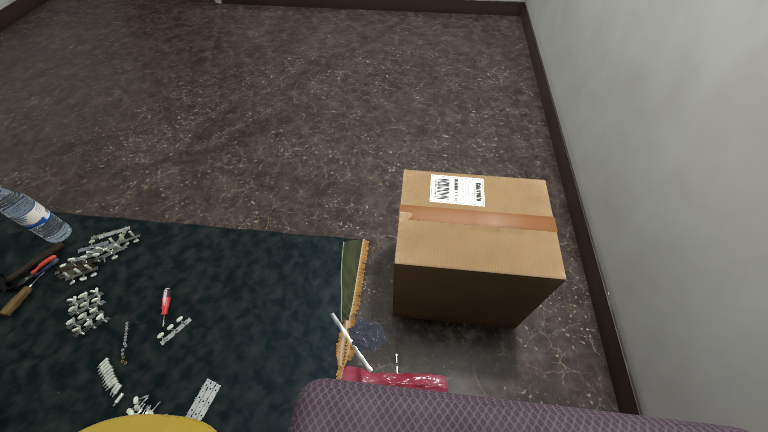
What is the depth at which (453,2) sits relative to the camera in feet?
7.58

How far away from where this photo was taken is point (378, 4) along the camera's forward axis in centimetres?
237.4

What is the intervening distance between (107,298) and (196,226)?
0.37 m

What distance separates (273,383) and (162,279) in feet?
1.91

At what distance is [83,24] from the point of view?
232.8cm

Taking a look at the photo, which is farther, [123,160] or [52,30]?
[52,30]

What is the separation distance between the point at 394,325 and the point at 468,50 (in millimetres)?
1768

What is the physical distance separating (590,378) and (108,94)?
8.543 ft

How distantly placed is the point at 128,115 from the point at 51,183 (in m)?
0.49

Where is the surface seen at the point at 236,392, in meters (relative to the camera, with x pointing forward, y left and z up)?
(1.016, 0.445, -0.533)

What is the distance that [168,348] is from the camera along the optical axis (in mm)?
1091

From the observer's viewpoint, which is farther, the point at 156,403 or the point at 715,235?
the point at 156,403

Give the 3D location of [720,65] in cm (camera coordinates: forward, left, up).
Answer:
(75.8, -75.8, 33.9)

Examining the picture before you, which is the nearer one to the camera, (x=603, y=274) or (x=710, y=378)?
(x=710, y=378)

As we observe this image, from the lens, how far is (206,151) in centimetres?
161.1

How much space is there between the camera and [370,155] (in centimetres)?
158.6

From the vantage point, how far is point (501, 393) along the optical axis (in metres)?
1.01

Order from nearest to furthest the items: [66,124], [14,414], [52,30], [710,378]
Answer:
[710,378] < [14,414] < [66,124] < [52,30]

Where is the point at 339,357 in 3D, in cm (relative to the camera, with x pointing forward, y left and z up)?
(106.4, 14.1, -44.7)

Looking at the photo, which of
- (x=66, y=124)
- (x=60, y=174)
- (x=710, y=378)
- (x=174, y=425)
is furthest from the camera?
(x=66, y=124)

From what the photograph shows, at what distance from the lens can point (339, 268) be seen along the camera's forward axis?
4.094 feet

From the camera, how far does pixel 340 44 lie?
2.15 m

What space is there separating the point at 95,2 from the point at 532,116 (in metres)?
3.21
